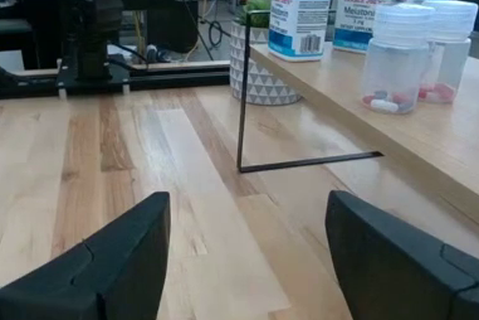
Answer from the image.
### Follow the gripper's pointing line: does it get within 4.4 centimeters of the small translucent bottle at (x=399, y=51)?
No.

